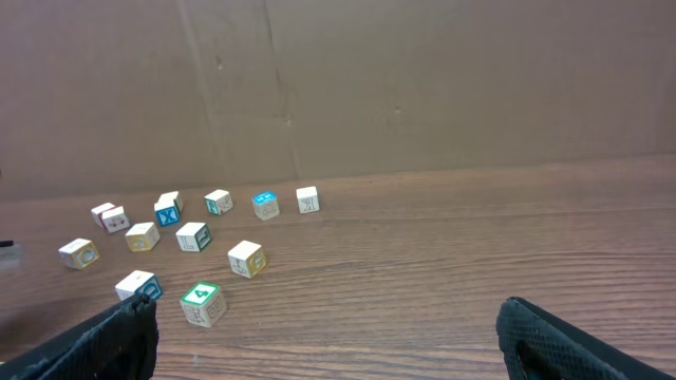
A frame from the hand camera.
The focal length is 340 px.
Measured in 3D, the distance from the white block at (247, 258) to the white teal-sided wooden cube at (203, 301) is 7.3 cm.
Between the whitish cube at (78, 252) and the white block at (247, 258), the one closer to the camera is the white block.
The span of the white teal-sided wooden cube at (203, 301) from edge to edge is 4.6 cm.
